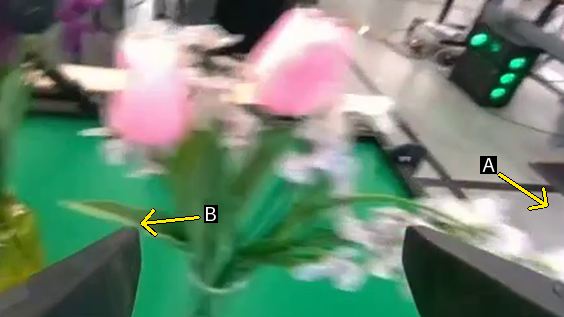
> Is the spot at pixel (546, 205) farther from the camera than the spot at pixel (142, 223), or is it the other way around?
the spot at pixel (546, 205)
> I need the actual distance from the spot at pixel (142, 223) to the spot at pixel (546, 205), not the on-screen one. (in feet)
about 9.6 ft
